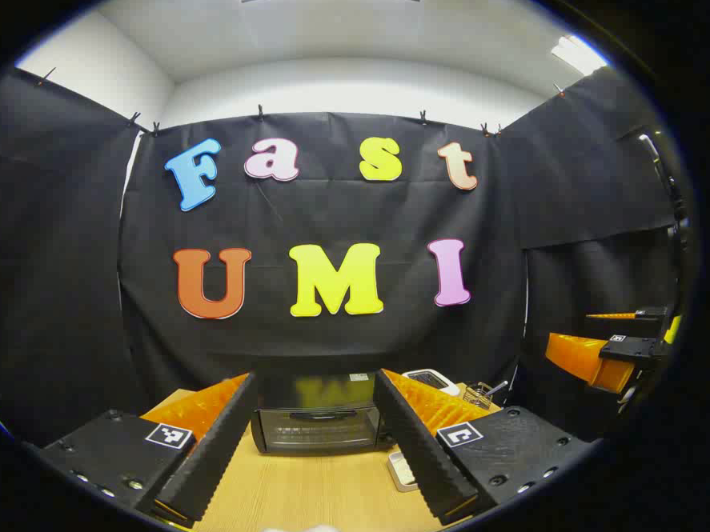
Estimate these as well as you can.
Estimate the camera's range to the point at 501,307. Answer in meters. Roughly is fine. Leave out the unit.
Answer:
1.05
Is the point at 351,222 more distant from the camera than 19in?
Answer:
Yes
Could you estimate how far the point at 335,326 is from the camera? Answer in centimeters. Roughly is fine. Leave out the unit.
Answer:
94
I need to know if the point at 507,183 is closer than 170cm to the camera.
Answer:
Yes
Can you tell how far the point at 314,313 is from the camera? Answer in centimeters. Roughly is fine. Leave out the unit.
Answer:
93
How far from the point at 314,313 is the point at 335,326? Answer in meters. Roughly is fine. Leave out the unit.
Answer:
0.10
